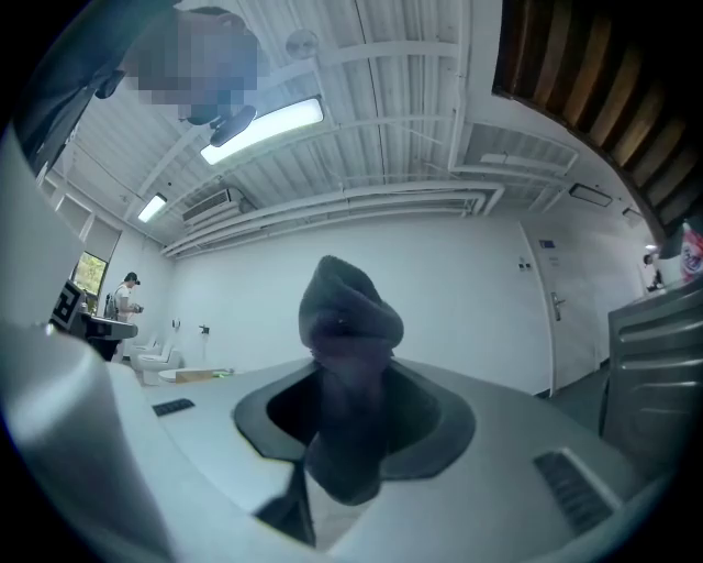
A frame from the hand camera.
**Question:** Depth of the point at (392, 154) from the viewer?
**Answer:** 1.462 m

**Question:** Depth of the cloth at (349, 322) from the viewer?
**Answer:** 0.091 m

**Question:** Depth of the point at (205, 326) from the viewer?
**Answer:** 1.997 m

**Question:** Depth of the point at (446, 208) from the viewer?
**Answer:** 1.672 m

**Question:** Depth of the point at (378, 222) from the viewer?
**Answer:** 1.951 m

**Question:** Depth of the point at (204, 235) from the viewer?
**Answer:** 2.171 m

